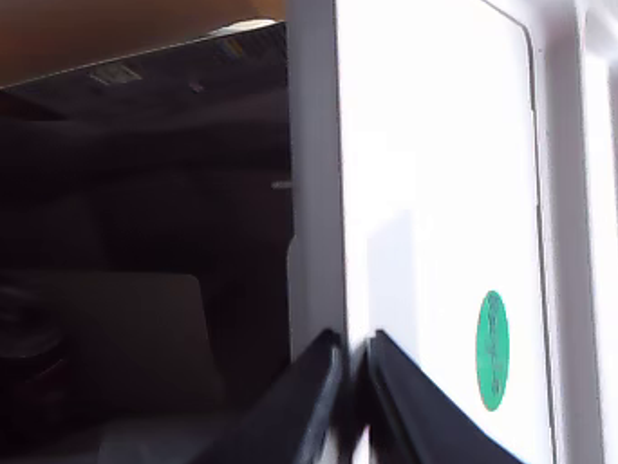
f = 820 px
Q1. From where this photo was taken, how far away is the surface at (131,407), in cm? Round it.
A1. 56

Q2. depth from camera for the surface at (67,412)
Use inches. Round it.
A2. 22

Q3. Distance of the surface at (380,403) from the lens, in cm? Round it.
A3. 11

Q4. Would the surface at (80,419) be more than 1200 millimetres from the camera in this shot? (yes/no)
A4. no

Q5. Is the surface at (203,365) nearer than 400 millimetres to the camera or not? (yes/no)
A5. no

